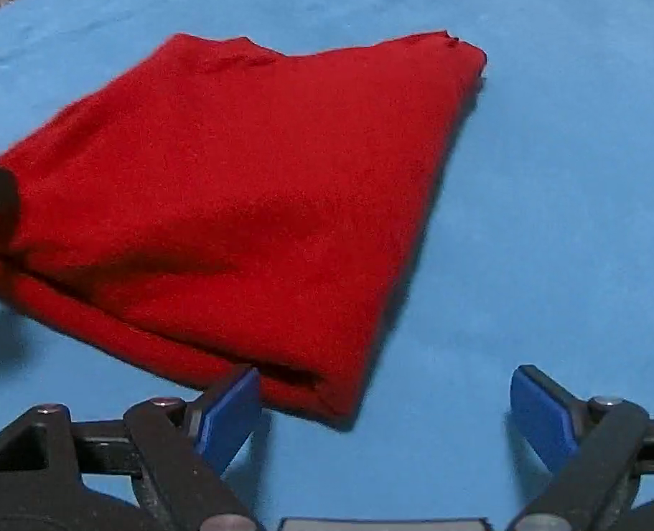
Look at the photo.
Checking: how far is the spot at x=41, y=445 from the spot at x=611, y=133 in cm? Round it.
38 centimetres
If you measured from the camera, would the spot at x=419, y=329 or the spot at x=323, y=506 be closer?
the spot at x=323, y=506
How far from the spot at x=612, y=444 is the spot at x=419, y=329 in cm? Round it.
13 centimetres
